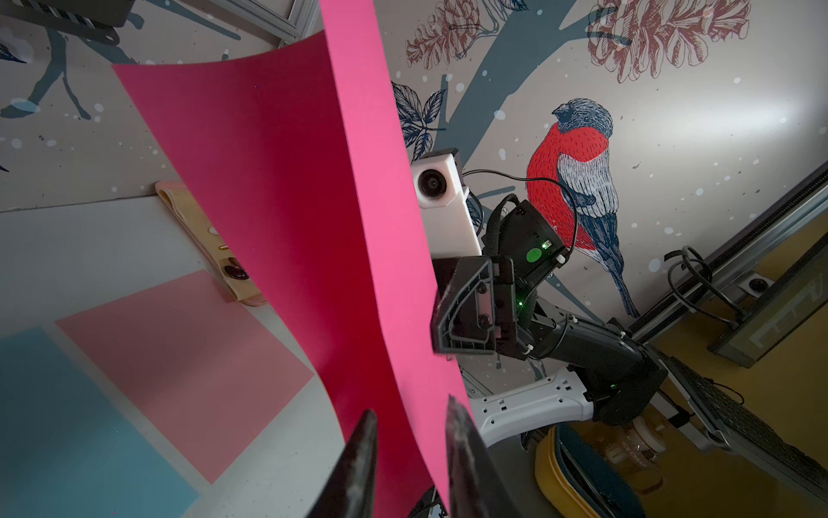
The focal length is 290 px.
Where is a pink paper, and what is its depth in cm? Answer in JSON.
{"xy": [205, 371], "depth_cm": 45.1}
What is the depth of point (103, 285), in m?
0.46
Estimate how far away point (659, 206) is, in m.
0.58
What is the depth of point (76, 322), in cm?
40.3
